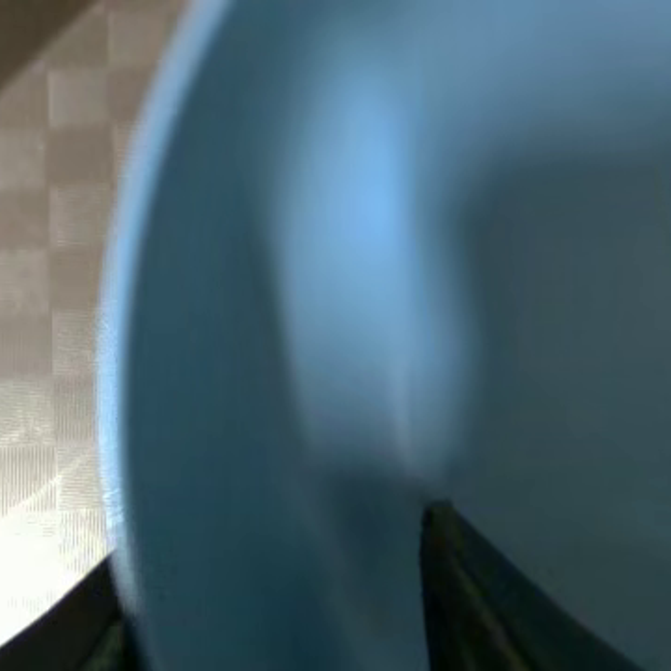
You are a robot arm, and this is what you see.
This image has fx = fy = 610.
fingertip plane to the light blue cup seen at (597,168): 4.8 centimeters
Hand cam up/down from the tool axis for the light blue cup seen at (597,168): up
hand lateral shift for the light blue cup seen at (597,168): right by 5.9 centimeters
